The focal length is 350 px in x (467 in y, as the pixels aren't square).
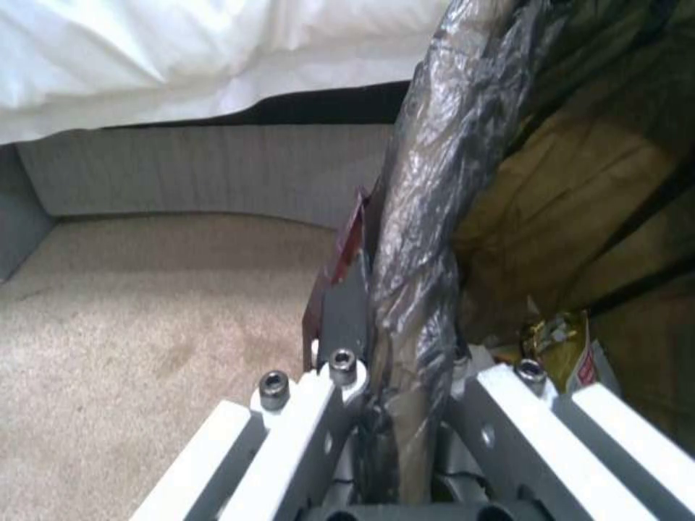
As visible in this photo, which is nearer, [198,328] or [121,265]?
[198,328]

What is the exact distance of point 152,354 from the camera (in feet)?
1.633

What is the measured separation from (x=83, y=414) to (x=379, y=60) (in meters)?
0.488

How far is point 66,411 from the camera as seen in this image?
1.463ft

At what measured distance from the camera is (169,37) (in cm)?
36.4

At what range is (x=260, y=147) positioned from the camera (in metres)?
0.593

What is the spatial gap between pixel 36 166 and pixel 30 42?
310 millimetres

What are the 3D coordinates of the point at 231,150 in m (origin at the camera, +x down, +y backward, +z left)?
(-0.147, -0.602, 0.198)

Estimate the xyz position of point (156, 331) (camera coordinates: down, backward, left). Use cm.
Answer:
(7.4, -52.3, 28.4)

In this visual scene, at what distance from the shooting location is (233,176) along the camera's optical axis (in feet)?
2.060

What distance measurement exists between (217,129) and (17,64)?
0.252 meters

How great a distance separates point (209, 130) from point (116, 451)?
1.251 ft

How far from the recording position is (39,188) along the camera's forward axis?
0.616m

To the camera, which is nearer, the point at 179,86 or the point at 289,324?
the point at 179,86

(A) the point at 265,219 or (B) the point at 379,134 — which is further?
(A) the point at 265,219

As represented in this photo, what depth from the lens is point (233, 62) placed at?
0.374 meters

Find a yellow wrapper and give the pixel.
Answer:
[561,347]

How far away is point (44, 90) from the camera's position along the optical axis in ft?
1.299
